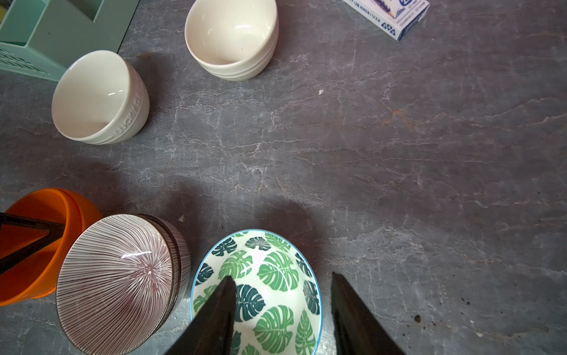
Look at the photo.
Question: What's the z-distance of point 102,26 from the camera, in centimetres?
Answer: Roughly 30.9 centimetres

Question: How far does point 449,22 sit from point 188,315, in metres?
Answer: Roughly 0.465 metres

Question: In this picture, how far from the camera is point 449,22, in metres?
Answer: Roughly 0.249 metres

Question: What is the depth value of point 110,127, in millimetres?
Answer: Roughly 234 millimetres

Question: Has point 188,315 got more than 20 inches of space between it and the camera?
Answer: No

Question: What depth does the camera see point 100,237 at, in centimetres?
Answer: Roughly 20.3 centimetres

